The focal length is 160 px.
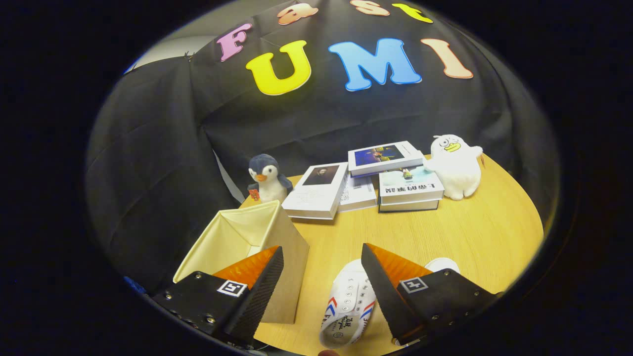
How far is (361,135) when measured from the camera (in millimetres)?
710

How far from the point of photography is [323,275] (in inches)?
12.05

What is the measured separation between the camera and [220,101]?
705 mm

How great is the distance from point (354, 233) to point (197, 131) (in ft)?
3.734

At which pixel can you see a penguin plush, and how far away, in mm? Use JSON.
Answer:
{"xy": [267, 178], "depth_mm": 511}

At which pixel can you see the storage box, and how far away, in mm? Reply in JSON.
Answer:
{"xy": [257, 237], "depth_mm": 394}

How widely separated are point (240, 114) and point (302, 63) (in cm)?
46.8

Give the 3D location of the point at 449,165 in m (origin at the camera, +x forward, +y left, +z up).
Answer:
(0.333, -0.341, 0.058)

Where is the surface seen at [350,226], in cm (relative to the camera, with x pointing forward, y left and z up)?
(41.8, -7.8, -13.0)

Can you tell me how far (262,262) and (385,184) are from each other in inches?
15.14

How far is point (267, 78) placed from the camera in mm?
606

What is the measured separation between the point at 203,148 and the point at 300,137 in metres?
0.685

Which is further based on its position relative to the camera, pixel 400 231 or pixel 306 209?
pixel 306 209

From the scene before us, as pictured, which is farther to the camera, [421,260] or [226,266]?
[226,266]

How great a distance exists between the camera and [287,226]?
12.23 inches

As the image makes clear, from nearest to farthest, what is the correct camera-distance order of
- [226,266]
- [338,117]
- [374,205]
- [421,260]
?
[421,260] → [226,266] → [374,205] → [338,117]

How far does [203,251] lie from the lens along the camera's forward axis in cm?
27.8

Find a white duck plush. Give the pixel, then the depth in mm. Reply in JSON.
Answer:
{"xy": [454, 165], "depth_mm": 319}

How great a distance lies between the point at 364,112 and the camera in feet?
2.096

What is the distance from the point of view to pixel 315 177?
586 millimetres
